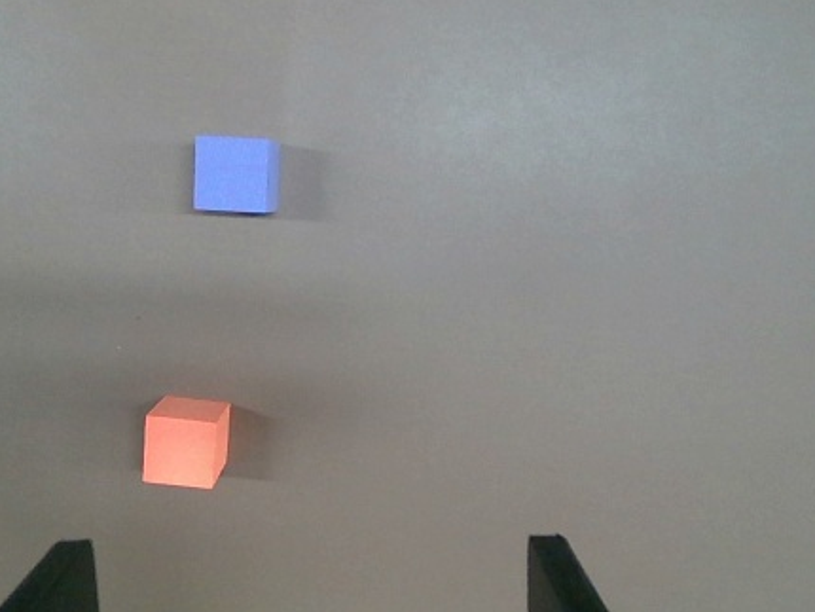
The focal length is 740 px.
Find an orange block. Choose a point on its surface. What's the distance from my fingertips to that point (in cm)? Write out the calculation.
Where the fingertips would meet: pixel (312, 550), depth ~ 16.4 cm
Orange block: pixel (186, 427), depth ~ 63.0 cm
Forward = object depth - fingertip depth = 63.0 - 16.4 = 46.6 cm
Right of the fingertips ~ -13.9 cm
Down from the fingertips ~ 6.4 cm
Distance = sqrt(forward**2 + right**2 + down**2) = sqrt(46.6**2 + (-13.9)**2 + 6.4**2) = 49.0 cm
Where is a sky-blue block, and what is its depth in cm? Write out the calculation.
Pixel: (235, 167)
Edge pixels: (196, 173), (278, 176)
Span in the image = sqrt((278 - 196)**2 + (176 - 173)**2) = 82 px
Actual span ~ 6.6 cm
Depth = focal length * actual span / span in the image = 740 * 6.6 / 82 = 59.6 cm
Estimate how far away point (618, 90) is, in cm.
62.6
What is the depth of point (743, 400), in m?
0.66
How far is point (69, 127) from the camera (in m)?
0.66
